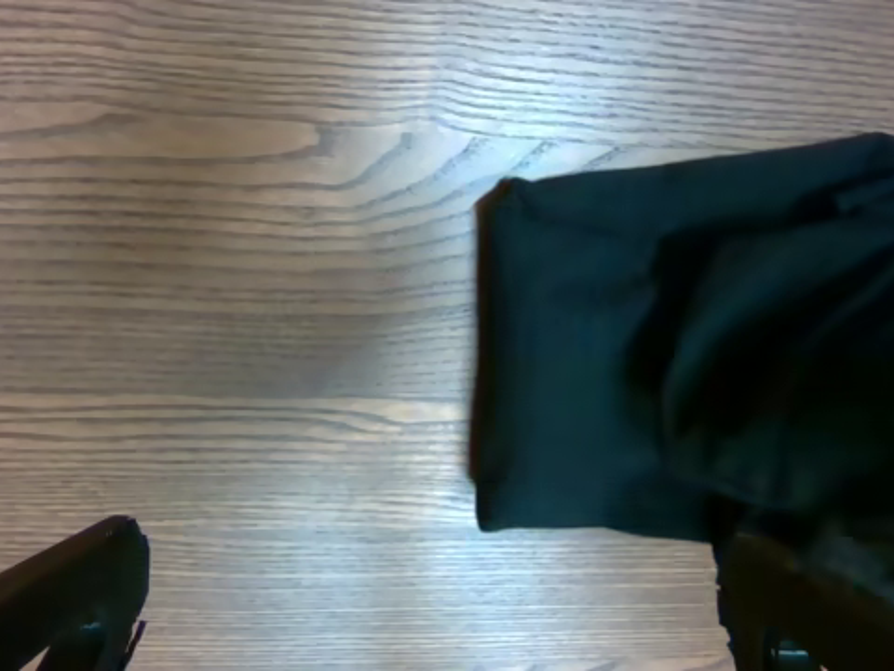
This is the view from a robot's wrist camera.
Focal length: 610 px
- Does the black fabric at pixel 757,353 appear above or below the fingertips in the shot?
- above
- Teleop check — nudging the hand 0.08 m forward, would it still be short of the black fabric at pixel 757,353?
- yes
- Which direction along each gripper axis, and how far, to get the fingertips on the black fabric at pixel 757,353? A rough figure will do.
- 16 cm to the right; 6 cm down; 19 cm forward
